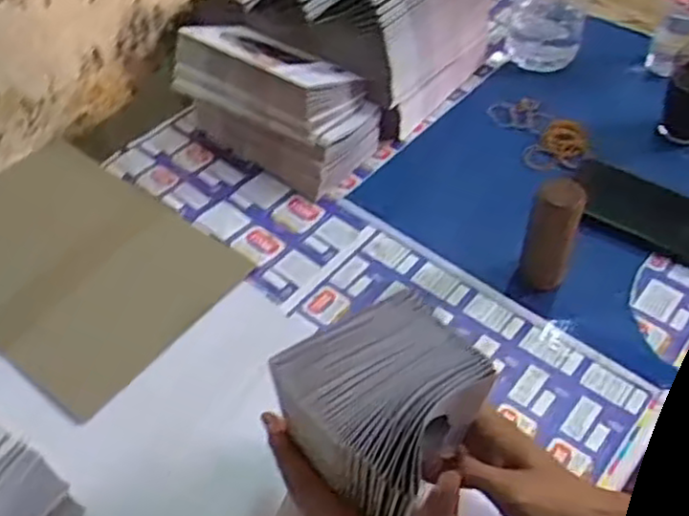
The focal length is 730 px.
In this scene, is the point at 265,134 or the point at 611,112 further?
the point at 611,112

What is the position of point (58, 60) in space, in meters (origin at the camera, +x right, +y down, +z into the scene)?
(-0.304, -0.210, 0.777)

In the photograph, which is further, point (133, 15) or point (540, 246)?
point (133, 15)

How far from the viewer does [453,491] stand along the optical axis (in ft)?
1.294

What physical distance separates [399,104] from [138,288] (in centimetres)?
32.0

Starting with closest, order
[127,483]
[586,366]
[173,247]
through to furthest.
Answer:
[127,483]
[586,366]
[173,247]

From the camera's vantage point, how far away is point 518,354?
2.035ft

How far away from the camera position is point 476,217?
0.709 m

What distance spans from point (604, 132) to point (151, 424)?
557 millimetres

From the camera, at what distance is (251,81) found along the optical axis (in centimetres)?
71.6

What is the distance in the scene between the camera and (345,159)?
0.748 meters

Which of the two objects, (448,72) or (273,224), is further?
(448,72)

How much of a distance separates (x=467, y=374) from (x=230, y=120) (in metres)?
0.443

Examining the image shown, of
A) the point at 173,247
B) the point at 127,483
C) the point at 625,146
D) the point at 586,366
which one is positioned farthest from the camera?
the point at 625,146

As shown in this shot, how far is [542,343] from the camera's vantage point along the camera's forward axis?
2.049 feet

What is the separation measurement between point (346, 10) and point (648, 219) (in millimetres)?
350

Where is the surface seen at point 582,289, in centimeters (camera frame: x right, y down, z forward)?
(21.4, 2.8, 65.6)

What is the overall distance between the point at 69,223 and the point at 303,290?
258 millimetres

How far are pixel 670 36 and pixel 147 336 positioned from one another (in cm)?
64.3

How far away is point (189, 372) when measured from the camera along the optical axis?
620 mm

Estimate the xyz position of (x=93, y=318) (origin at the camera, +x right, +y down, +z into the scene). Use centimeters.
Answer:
(-23.7, 5.7, 69.0)

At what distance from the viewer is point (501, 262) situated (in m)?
0.679

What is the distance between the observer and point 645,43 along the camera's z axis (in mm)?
865
